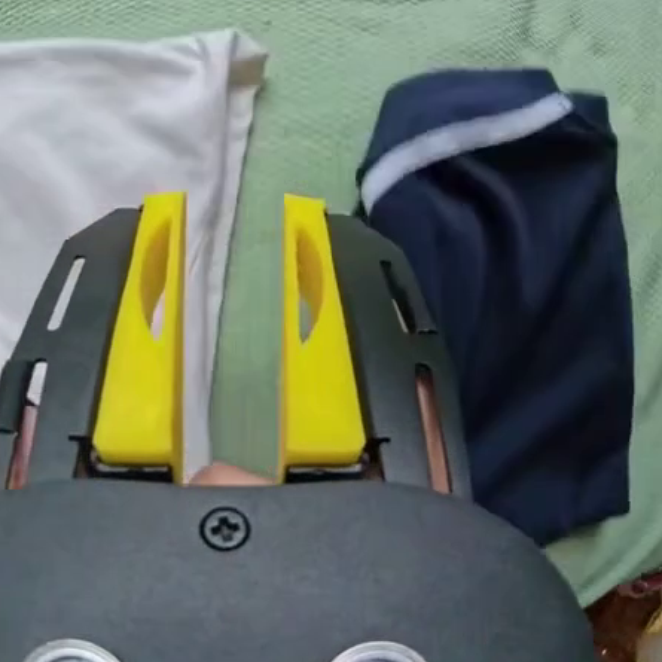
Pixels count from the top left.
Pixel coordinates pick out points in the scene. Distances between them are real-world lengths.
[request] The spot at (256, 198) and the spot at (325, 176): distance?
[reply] 1.7 inches
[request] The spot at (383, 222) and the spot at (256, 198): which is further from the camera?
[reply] The spot at (256, 198)
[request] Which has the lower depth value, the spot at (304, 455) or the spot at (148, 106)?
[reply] The spot at (304, 455)
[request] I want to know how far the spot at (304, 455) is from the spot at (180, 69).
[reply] 9.8 inches
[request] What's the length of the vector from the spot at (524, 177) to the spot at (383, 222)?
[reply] 3.7 inches
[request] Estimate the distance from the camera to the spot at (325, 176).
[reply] 9.2 inches
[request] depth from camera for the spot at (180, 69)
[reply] 8.4 inches
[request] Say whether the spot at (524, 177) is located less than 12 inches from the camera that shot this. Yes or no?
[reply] Yes
